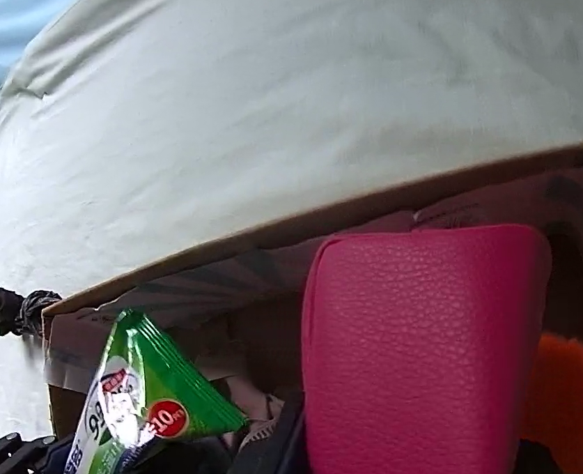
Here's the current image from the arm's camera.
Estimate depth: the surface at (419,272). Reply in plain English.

Depth: 8.3 cm.

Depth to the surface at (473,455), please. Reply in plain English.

6.5 cm from the camera.

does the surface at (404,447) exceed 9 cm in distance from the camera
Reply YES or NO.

NO

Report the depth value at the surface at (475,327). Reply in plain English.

Around 7.3 cm.

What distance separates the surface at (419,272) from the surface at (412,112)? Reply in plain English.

About 16.7 cm, straight-line.

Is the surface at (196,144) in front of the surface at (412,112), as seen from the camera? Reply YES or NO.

NO

